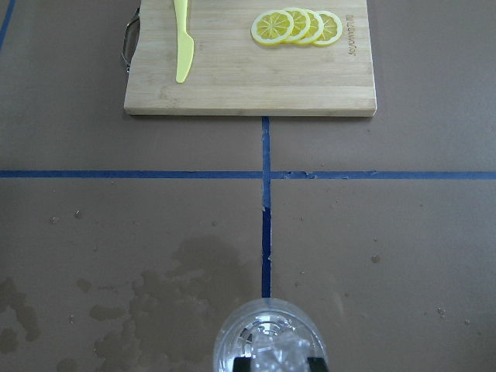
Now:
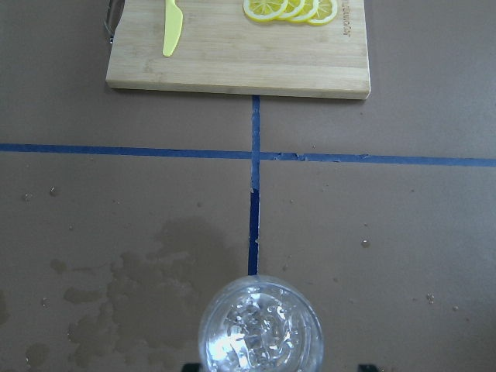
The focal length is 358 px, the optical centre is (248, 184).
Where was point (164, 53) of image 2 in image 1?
[177, 80]
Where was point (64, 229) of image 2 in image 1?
[89, 249]
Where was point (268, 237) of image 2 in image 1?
[280, 254]
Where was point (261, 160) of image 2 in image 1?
[272, 179]
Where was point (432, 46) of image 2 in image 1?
[438, 61]
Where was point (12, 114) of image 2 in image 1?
[38, 142]
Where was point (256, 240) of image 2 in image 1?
[268, 257]
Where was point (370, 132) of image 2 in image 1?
[377, 149]
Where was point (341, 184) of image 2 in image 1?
[350, 200]
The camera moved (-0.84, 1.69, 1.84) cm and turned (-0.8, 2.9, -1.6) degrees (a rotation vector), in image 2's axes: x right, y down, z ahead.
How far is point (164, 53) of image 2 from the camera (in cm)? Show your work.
Match in image 1: (177, 80)
Lens distortion: small
With the camera's turn undone = (177, 80) rotated by (0.8, -2.9, 1.6) degrees = (161, 71)
Parallax in y = 71 - 53 = 18 px
Pixels from centre = 71 - 184 = -113 px
Depth = (focal length · move down - pixels from centre · move ahead) / parallax = (358 · 1.69 - (-113) · 1.84) / 18 = (605.02 - (-207.92)) / 18 = 812.94 / 18 = 45.2 cm
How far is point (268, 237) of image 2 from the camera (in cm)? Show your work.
Match in image 1: (280, 254)
Lens distortion: small
With the camera's turn undone = (280, 254) rotated by (0.8, -2.9, 1.6) degrees = (260, 249)
Parallax in y = 249 - 237 = 12 px
Pixels from centre = 249 - 184 = 65 px
Depth = (focal length · move down - pixels from centre · move ahead) / parallax = (358 · 1.69 - 65 · 1.84) / 12 = (605.02 - 119.6) / 12 = 485.42 / 12 = 40.5 cm
